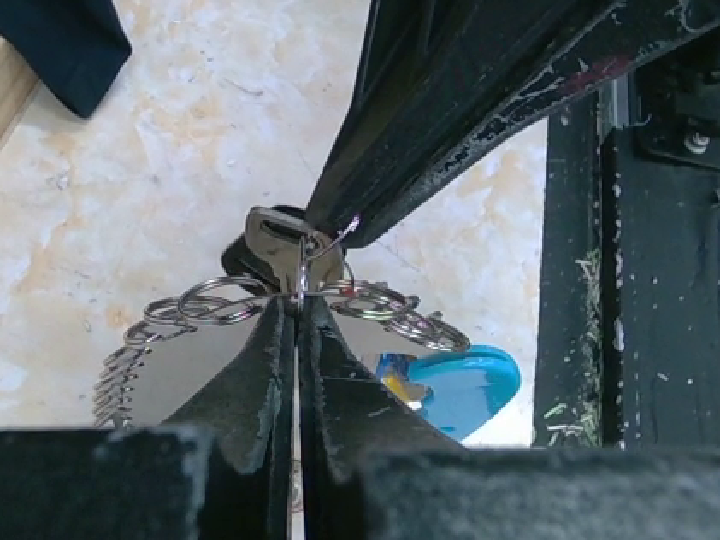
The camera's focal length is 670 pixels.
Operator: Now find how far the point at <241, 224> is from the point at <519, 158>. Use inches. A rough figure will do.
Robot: 7 inches
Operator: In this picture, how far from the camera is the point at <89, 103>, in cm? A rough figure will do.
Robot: 36 centimeters
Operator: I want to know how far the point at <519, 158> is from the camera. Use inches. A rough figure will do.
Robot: 16 inches
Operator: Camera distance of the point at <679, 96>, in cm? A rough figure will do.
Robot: 43 centimeters
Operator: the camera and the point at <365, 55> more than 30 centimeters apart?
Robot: no
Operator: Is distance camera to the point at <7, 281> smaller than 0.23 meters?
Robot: no
